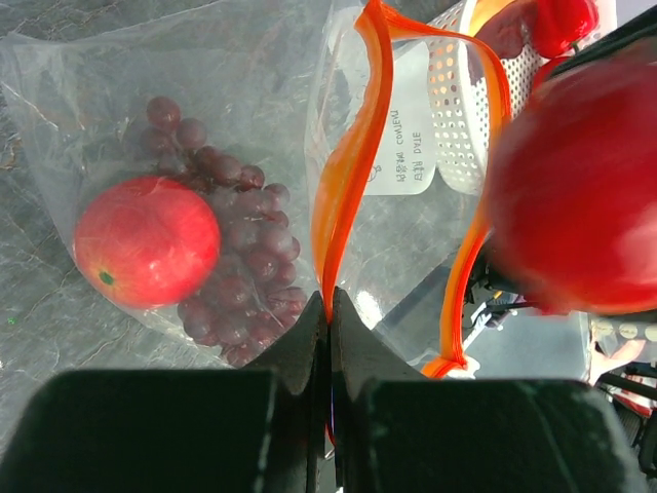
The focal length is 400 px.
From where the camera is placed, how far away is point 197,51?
292 mm

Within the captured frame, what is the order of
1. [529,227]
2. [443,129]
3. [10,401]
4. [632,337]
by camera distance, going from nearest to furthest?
[529,227] → [10,401] → [443,129] → [632,337]

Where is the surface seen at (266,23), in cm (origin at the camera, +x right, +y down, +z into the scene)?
(-5.5, -18.2, 32.2)

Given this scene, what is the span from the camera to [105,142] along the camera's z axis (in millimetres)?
264

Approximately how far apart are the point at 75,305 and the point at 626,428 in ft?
13.654

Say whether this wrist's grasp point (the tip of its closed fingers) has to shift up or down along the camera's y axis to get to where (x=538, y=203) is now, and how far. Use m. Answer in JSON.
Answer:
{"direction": "up", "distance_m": 0.031}

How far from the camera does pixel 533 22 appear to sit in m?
0.513

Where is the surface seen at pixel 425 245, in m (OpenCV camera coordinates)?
(0.110, -0.003, 0.487)

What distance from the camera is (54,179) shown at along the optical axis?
24.9 cm

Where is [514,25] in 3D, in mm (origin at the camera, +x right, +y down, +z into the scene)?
(219, -271, 483)

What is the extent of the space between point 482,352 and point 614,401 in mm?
3680

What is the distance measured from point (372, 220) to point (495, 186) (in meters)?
0.301

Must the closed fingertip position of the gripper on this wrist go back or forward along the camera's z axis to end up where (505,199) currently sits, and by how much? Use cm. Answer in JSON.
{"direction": "back", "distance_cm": 3.1}

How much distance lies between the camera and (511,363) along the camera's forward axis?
66.8cm

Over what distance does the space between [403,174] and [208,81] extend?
0.228 meters

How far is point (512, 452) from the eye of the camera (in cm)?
3.0

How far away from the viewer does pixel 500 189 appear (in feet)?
0.396

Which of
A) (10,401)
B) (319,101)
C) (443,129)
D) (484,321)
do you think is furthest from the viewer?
(484,321)

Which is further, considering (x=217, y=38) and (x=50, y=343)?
(x=217, y=38)

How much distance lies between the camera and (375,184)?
420 mm

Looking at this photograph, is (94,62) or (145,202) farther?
(94,62)

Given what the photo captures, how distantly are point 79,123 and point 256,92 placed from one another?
0.130 meters

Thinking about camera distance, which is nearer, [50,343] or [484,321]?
[50,343]

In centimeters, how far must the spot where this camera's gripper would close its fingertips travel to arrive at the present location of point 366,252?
28.0

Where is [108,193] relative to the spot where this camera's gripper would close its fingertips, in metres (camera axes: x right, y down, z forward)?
(-0.132, -0.051, 0.086)

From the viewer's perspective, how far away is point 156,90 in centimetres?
27.9

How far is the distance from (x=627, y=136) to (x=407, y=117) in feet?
1.143
